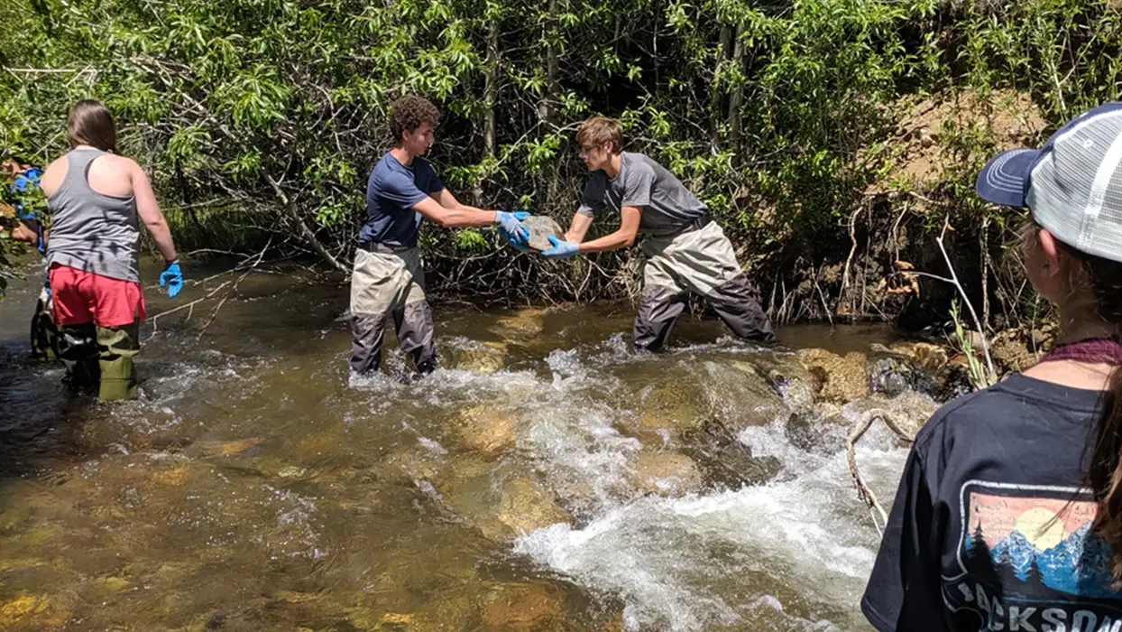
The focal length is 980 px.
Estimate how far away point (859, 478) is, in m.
2.49
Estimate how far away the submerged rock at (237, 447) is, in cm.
543.8
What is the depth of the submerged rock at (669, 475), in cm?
520.3
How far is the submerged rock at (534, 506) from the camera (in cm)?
478.5
